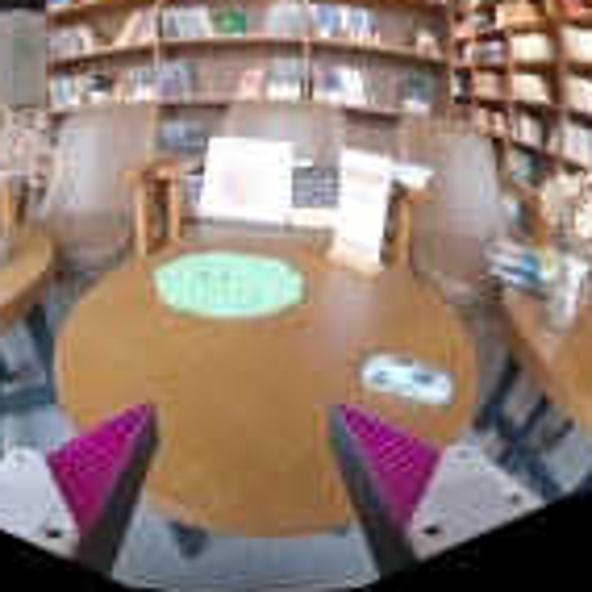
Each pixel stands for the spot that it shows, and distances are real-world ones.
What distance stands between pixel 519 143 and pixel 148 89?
2.96 metres

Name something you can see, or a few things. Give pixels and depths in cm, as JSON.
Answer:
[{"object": "flat round green mat", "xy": [231, 285], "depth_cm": 60.6}, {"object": "wooden chair", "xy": [173, 206], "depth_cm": 106.0}, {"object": "round wooden table", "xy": [218, 389], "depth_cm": 40.2}, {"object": "mouse", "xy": [406, 377], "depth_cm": 42.5}]

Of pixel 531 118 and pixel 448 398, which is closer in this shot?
pixel 448 398

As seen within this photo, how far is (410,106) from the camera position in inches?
77.12

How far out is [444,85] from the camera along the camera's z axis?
1.86 m

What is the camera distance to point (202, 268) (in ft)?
2.13

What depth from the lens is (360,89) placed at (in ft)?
6.04

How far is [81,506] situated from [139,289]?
21.13 inches

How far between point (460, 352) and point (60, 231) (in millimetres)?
1170

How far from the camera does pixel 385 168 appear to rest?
0.60 metres

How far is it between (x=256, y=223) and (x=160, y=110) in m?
1.44

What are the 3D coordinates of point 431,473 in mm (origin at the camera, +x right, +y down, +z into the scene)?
(44, 56, 99)

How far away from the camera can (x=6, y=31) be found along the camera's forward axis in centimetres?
310.6

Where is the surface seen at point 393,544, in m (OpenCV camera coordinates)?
(0.028, 0.064, 0.075)

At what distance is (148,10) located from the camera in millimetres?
1545

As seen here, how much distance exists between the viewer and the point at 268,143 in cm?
117.8

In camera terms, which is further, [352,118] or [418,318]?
[352,118]

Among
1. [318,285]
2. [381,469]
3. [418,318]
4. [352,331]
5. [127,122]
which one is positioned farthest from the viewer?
[127,122]
